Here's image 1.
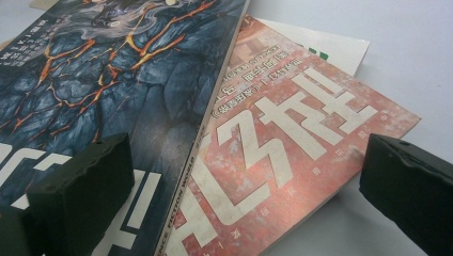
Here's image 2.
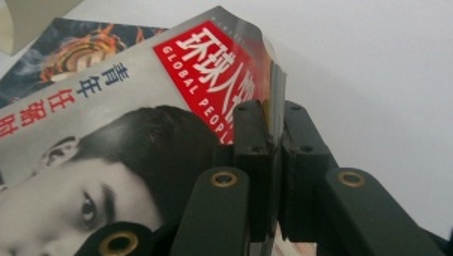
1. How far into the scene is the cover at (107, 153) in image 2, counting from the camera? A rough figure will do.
Approximately 20 cm.
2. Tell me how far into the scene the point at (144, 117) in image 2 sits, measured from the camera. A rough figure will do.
Close to 21 cm.
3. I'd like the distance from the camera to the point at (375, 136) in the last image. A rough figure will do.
Close to 22 cm.
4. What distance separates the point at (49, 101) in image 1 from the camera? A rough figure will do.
Roughly 13 cm.
